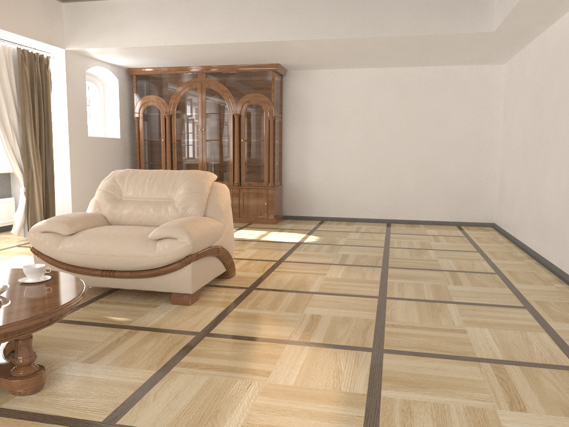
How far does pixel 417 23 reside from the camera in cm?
521

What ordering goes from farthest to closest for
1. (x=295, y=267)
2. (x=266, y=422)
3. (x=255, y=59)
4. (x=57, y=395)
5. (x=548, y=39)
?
(x=255, y=59), (x=548, y=39), (x=295, y=267), (x=57, y=395), (x=266, y=422)

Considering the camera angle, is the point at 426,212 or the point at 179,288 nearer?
the point at 179,288

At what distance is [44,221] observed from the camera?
3.59 m

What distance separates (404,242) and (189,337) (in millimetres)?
3649

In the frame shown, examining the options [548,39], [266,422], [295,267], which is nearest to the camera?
[266,422]

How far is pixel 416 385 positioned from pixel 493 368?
464mm

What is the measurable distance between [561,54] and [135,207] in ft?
13.1

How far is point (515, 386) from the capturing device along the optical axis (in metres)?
2.25

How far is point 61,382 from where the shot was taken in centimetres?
225

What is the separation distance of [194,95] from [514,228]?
476 centimetres

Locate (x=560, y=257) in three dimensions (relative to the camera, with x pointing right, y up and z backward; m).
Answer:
(2.42, -0.38, -4.32)

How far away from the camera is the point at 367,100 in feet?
24.1

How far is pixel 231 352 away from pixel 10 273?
126 centimetres

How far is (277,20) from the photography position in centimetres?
552

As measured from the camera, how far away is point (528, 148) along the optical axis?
5468mm

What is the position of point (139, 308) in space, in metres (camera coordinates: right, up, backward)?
(-0.98, -0.64, -3.33)

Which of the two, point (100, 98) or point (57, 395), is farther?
point (100, 98)

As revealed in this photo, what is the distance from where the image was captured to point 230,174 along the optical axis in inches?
290

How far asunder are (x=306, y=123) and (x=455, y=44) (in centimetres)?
258

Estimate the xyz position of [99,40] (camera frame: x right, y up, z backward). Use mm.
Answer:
(-2254, 2105, -6013)

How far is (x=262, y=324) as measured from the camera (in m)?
3.02

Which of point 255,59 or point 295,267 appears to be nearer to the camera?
point 295,267
